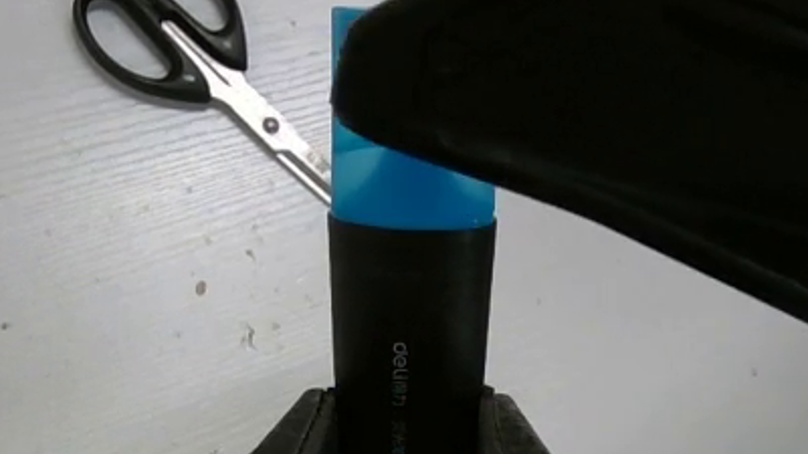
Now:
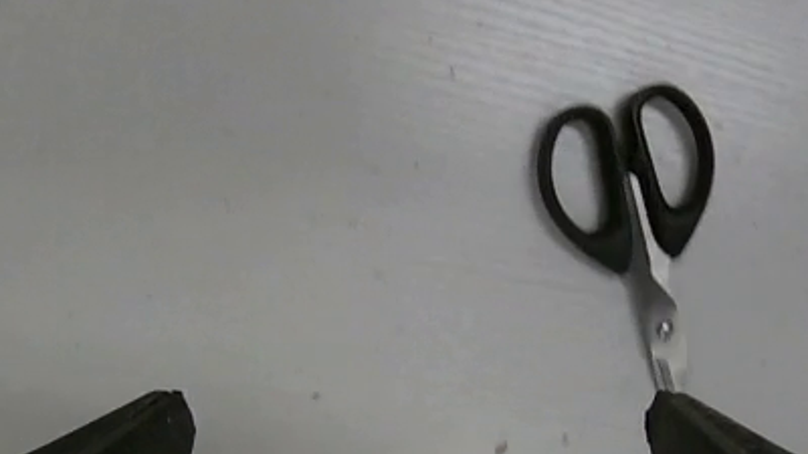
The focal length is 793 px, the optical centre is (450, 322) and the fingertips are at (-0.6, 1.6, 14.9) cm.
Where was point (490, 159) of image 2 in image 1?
[40, 61]
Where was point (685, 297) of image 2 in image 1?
[272, 96]
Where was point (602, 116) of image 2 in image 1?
out of view
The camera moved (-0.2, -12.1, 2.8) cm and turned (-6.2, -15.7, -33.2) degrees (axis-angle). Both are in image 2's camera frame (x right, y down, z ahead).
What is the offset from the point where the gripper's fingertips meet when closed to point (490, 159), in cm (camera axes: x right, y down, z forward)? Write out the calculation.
Same point in image 1: (40, 61)
Lens distortion: small
Without the rotation = (40, 61) rotated by (6.2, 15.7, 33.2) degrees = (484, -134)
Parallax in y = -134 - 159 = -293 px
Pixels from centre = -134 - 322 = -456 px
Depth = (focal length · move down - pixels from centre · move ahead) / parallax = (793 · (-12.1) - (-456) · 2.8) / (-293) = (-9595.3 - (-1276.8)) / (-293) = -8318.5 / (-293) = 28.4 cm
Right of the camera = (x - centre x) · depth / focal length = (490 - 450) · 28.4 / 793 = 1.4 cm
Down from the camera = (y - centre y) · depth / focal length = (159 - 322) · 28.4 / 793 = -5.8 cm
Offset = (right, down, depth) - fingertips = (1.4, -5.8, 28.4) - (-0.6, 1.6, 14.9) = (2.0, -7.4, 13.5) cm
Would the fingertips close on that exact spot? no
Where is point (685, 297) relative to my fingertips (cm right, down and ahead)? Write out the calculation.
Same point in image 1: (272, 96)
Lens distortion: small
Without the rotation = (272, 96) rotated by (6.2, 15.7, 33.2) degrees = (661, 3)
Parallax in y = 3 - 297 = -294 px
Pixels from centre = 3 - 322 = -319 px
Depth = (focal length · move down - pixels from centre · move ahead) / parallax = (793 · (-12.1) - (-319) · 2.8) / (-294) = (-9595.3 - (-893.2)) / (-294) = -8702.1 / (-294) = 29.6 cm
Right of the camera = (x - centre x) · depth / focal length = (685 - 450) · 29.6 / 793 = 8.8 cm
Down from the camera = (y - centre y) · depth / focal length = (297 - 322) · 29.6 / 793 = -0.9 cm
Offset = (right, down, depth) - fingertips = (8.8, -0.9, 29.6) - (-0.6, 1.6, 14.9) = (9.4, -2.5, 14.7) cm
Would the fingertips close on that exact spot? no
